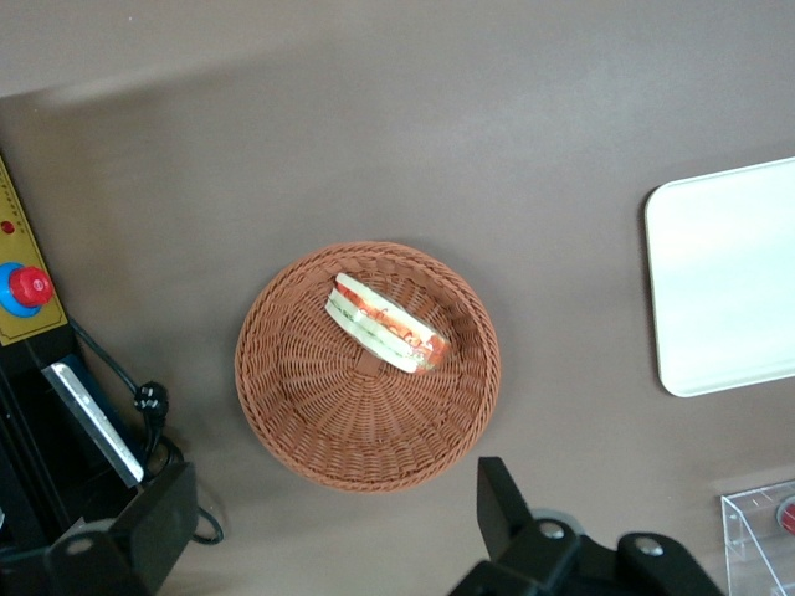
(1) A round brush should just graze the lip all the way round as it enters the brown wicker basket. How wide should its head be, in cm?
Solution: 27
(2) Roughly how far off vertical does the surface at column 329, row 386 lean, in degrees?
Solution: 88
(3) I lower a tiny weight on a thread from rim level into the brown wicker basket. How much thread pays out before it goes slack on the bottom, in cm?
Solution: 4
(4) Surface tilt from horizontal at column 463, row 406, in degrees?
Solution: 54
